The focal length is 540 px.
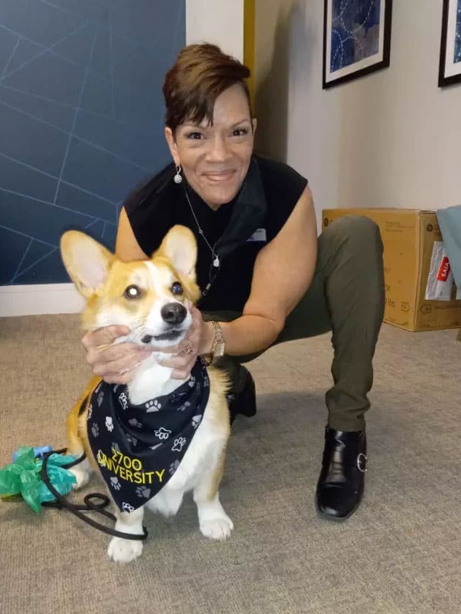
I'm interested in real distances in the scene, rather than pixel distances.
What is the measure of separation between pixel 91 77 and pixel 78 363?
1.70m

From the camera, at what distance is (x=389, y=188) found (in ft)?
10.5

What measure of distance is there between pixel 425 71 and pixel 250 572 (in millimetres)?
2690

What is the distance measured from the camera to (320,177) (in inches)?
156

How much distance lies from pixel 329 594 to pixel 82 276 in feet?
2.30

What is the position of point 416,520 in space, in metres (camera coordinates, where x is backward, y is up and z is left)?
(-1.15, -0.44, -0.39)

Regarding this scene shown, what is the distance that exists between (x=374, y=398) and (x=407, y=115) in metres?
1.88

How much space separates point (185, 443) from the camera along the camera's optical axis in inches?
40.2

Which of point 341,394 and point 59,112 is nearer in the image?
point 341,394

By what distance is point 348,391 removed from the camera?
133cm

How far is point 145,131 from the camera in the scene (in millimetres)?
3087

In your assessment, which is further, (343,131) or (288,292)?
(343,131)

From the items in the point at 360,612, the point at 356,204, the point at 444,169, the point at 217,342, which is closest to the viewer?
the point at 360,612

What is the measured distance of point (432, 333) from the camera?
8.44ft

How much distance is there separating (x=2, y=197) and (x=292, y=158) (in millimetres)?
2383

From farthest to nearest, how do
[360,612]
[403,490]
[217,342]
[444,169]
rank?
[444,169] → [403,490] → [217,342] → [360,612]

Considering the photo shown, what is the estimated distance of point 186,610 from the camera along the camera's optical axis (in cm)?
91

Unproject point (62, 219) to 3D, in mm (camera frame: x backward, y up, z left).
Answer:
(-3063, 496, 951)

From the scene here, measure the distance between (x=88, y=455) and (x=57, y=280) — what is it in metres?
2.15

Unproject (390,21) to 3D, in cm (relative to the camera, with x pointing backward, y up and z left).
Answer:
(-303, 160, -90)

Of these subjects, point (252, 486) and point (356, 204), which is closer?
point (252, 486)

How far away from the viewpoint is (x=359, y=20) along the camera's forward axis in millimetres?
3282

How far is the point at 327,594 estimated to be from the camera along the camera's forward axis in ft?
3.10
